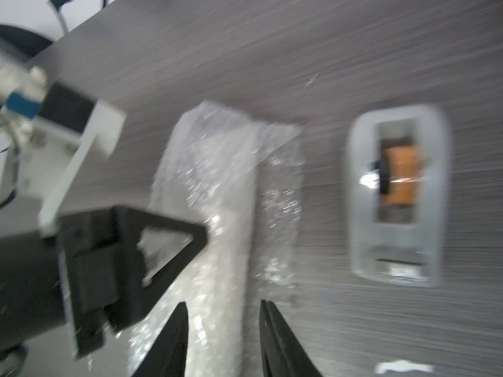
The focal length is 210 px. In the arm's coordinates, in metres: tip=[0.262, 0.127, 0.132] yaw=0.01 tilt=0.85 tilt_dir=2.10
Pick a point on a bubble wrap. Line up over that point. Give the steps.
Bubble wrap: at (219, 144)
Where the gripper would land: (293, 278)
Offset right in the image ≈ -0.044 m
Offset up in the image ≈ 0.108 m
Image right, in the arm's axes = (cos(yaw), sin(yaw)) = (cos(0.01), sin(0.01)) = (1.000, 0.010)
Image up, in the arm's axes = (-sin(yaw), cos(yaw)) = (-0.010, 1.000)
Move = offset right * image right + offset up * image up = -0.044 * (1.000, 0.010) + 0.108 * (-0.010, 1.000) = (-0.045, 0.108) m
New position = tip + move = (0.262, 0.127) + (-0.045, 0.108) = (0.217, 0.235) m
Length of the move = sqrt((-0.045)^2 + 0.108^2) = 0.117 m
Lined up already (within 0.02 m)? 0.117 >= 0.02, so no
